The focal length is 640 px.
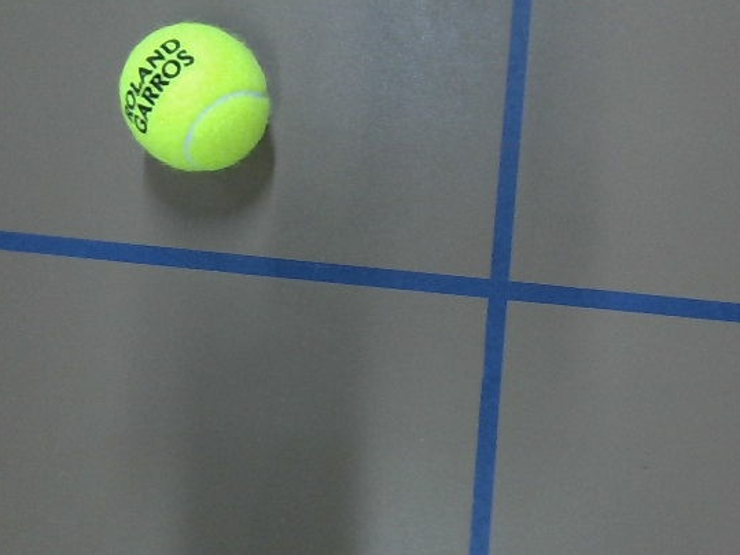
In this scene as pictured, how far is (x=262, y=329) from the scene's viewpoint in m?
0.333

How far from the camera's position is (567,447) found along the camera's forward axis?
0.320m

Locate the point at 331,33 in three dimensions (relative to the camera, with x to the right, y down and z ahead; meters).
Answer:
(-0.021, -0.131, 0.343)

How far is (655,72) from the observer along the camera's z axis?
334 millimetres

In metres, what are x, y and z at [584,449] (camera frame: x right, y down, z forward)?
(0.109, 0.088, 0.320)

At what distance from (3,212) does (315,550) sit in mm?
242

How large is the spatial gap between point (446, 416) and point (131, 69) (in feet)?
0.729

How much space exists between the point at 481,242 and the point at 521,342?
0.056 meters

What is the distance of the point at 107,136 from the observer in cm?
34.5

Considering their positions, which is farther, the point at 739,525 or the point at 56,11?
the point at 56,11

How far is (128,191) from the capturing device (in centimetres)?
34.3

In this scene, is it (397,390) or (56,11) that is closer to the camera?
(397,390)

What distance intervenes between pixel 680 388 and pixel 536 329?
79mm

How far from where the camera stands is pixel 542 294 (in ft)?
1.076

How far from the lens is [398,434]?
0.325 meters

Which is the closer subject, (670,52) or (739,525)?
(739,525)

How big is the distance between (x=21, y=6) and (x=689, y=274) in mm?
386

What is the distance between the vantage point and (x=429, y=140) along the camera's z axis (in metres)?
0.337

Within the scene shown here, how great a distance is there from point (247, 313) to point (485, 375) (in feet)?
0.418

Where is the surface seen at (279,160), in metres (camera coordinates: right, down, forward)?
(-0.048, -0.062, 0.340)

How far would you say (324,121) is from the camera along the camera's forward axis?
340 mm
